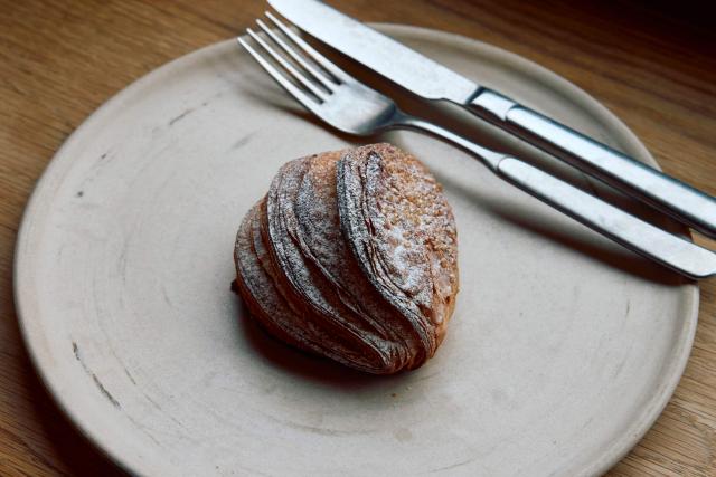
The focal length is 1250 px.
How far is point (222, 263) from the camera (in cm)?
46.6
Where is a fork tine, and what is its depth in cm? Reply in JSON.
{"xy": [311, 51], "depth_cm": 52.3}
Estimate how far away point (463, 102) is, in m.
0.504
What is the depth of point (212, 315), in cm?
45.0
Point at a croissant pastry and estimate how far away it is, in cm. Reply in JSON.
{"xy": [352, 258], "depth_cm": 42.4}
